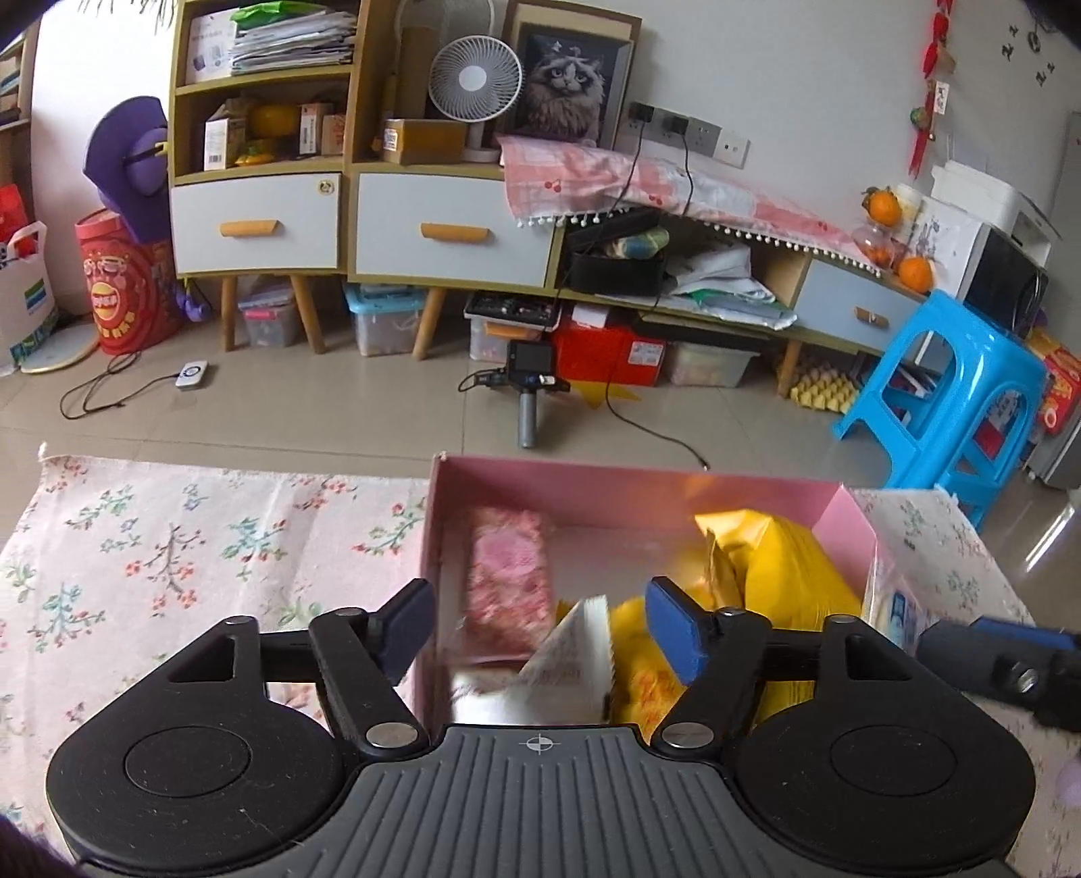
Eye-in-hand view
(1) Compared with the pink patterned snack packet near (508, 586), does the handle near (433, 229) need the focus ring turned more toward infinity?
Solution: Yes.
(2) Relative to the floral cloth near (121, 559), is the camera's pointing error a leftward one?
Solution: No.
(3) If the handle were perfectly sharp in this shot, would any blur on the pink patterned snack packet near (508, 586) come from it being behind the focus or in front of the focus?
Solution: In front of the focus.
